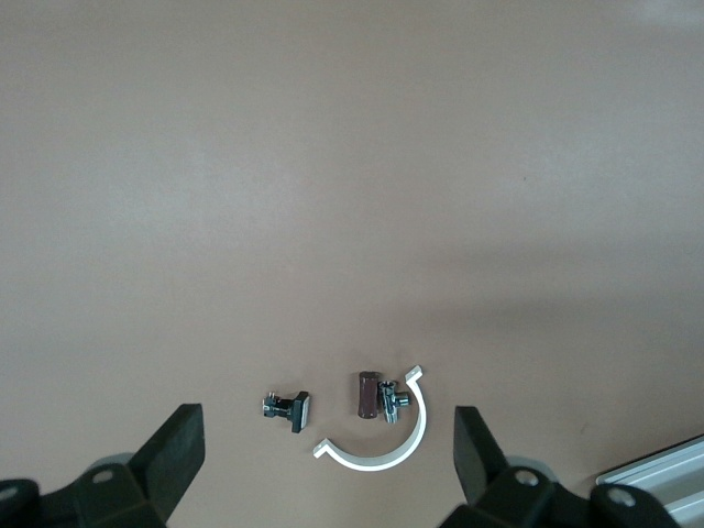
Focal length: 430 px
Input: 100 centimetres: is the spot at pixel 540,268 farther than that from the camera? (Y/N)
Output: N
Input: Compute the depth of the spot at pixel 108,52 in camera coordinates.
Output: 56 centimetres
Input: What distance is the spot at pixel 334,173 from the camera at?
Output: 59 centimetres
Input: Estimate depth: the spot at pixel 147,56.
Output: 57 centimetres
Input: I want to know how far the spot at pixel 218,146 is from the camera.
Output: 58 centimetres
